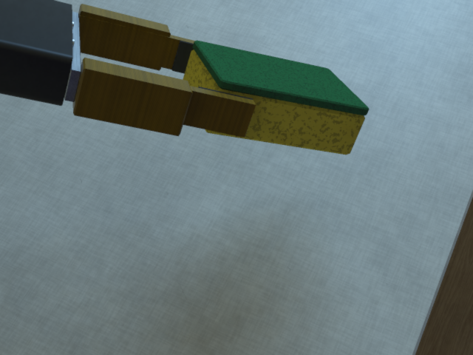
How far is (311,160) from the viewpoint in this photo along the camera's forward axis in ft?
1.955

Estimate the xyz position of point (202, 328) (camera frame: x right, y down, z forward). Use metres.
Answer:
(-0.025, 0.110, 0.523)

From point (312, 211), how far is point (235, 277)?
0.273 ft

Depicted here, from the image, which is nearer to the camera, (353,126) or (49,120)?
(353,126)

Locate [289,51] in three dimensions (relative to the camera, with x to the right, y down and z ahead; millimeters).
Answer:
(49, -116, 659)

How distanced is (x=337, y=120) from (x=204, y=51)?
0.101m

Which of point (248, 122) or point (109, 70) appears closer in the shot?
point (109, 70)

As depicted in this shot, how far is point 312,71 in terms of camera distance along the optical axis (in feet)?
1.708

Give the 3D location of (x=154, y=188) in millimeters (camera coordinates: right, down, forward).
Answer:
(-67, 9, 587)

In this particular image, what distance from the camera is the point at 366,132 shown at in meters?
0.609

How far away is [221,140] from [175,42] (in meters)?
0.122

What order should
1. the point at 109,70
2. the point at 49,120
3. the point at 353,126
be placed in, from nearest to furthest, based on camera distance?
the point at 109,70, the point at 353,126, the point at 49,120

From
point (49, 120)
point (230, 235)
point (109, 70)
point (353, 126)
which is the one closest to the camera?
point (109, 70)

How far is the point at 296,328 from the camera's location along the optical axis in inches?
20.47

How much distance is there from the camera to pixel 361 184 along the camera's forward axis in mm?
582

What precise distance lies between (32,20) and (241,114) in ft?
0.458

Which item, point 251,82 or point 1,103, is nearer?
point 251,82

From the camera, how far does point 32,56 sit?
397 mm

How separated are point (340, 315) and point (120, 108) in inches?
9.02

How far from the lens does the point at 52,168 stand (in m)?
0.602

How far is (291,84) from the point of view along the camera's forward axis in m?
0.477

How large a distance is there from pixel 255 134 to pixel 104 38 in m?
0.129

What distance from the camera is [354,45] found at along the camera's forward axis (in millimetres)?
660
